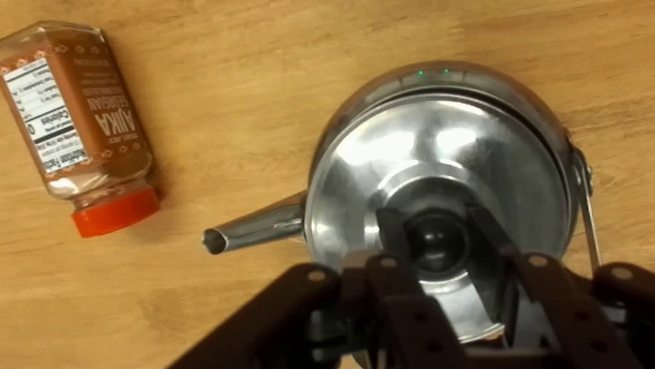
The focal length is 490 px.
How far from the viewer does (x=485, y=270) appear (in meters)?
0.154

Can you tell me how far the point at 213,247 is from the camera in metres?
0.218

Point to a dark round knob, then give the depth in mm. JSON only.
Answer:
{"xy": [436, 240], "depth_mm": 163}

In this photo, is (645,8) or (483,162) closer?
(483,162)

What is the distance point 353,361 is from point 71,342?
194 millimetres

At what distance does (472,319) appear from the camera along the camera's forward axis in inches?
6.89

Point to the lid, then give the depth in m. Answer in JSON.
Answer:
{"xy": [522, 180], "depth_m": 0.173}

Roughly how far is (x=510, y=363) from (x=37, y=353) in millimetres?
359

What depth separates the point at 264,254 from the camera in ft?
0.958

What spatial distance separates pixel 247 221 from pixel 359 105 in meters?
0.076

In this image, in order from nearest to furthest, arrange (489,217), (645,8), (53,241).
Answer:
(489,217), (645,8), (53,241)

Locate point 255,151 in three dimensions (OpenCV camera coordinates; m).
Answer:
(-0.040, -0.018, 0.277)

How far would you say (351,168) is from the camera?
0.179 m

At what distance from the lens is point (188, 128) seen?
0.930 ft

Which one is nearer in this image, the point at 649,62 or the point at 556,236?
the point at 556,236

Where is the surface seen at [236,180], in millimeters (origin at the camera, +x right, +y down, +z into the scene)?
(-52, -2, 284)

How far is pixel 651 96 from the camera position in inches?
8.86

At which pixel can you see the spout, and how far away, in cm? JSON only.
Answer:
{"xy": [256, 224], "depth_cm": 22.0}

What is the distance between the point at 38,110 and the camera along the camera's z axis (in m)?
0.252

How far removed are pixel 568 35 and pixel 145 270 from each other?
0.895ft
